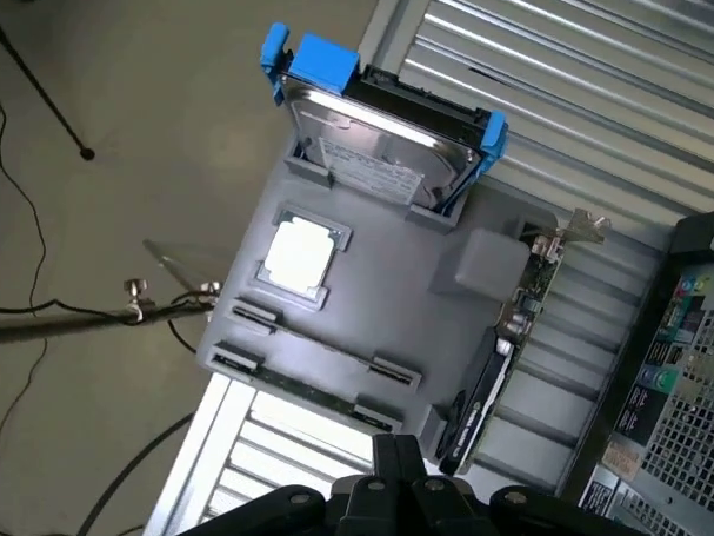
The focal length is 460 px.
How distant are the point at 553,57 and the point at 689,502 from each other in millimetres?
319

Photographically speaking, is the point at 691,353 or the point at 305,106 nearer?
the point at 305,106

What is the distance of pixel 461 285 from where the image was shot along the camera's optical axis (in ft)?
0.71

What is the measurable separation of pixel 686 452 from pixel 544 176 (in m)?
0.21

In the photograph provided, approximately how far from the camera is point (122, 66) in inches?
49.34

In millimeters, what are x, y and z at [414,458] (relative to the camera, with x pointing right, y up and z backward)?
(16, -54, -129)

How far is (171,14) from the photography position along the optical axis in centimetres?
126.1

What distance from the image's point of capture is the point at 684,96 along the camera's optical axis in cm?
36.1

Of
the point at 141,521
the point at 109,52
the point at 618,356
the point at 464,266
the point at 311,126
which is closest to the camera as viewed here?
the point at 464,266

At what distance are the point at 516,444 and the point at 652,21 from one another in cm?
34.9

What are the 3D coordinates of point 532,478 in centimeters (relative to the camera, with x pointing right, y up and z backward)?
(13.3, -16.0, -34.6)

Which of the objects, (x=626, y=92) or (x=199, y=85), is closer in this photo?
(x=626, y=92)

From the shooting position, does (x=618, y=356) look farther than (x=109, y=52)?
No

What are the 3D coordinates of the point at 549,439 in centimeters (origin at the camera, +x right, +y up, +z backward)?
(14.7, -13.1, -34.8)

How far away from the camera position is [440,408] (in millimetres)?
342

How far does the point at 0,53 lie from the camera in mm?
1271

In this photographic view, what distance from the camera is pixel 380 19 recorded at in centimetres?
36.9

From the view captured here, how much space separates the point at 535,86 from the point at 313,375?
0.28 meters

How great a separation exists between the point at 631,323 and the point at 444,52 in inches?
10.13

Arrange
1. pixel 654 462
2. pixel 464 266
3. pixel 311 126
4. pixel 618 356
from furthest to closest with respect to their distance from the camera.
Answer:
pixel 618 356 > pixel 654 462 > pixel 311 126 > pixel 464 266

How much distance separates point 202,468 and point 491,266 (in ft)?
0.90

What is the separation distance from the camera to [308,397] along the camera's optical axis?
1.078 feet

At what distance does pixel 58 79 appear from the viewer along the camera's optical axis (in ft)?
4.12
